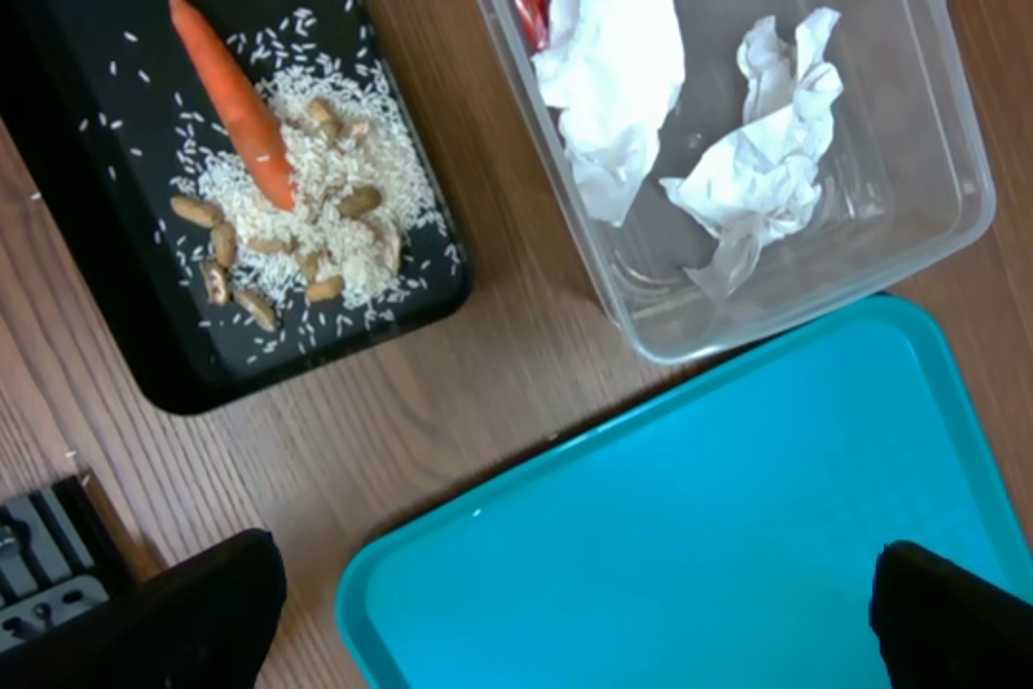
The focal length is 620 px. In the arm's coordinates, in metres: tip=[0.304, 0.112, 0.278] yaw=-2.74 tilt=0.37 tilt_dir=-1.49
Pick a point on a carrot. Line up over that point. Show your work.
Carrot: pixel (234, 106)
Spot straight below the gripper: (523, 352)
Offset right in the picture ≈ -0.150 m
Offset up in the picture ≈ 0.132 m
Picture right, in the arm's axes = (cos(yaw), sin(yaw)) = (cos(-2.74), sin(-2.74)) = (-0.920, -0.391)
Picture up, in the arm's axes = (-sin(yaw), cos(yaw)) = (0.391, -0.920)
Move = offset right × picture right + offset up × picture up = -0.150 × (-0.920, -0.391) + 0.132 × (0.391, -0.920) = (0.190, -0.063) m
Target = tip + move = (0.304, 0.112) + (0.190, -0.063) = (0.494, 0.049) m
Distance to move = √(0.190² + (-0.063)²) = 0.200 m
Lined up to begin with (within 0.02 m)? 0.200 ≥ 0.02, so no
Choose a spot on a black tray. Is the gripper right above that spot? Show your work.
Black tray: pixel (142, 303)
Spot straight below the gripper: (523, 352)
Offset right in the picture ≈ -0.211 m
Offset up in the picture ≈ 0.029 m
Picture right, in the arm's axes = (cos(yaw), sin(yaw)) = (cos(-2.74), sin(-2.74)) = (-0.920, -0.391)
Picture up, in the arm's axes = (-sin(yaw), cos(yaw)) = (0.391, -0.920)
Move = offset right × picture right + offset up × picture up = -0.211 × (-0.920, -0.391) + 0.029 × (0.391, -0.920) = (0.205, 0.056) m
Target = tip + move = (0.304, 0.112) + (0.205, 0.056) = (0.509, 0.168) m
Distance to move = √(0.205² + 0.056²) = 0.213 m
Lined up (within 0.02 m)? 0.213 ≥ 0.02, so no
